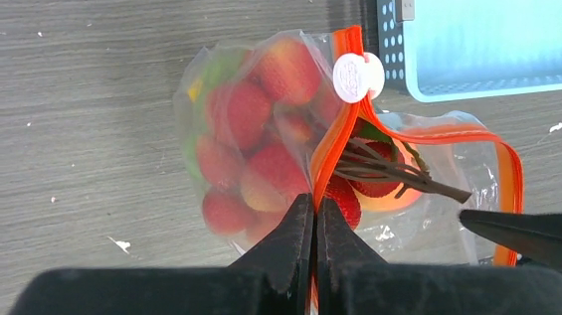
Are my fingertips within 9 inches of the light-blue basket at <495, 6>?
no

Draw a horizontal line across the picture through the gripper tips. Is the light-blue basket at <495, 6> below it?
no

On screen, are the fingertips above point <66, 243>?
yes

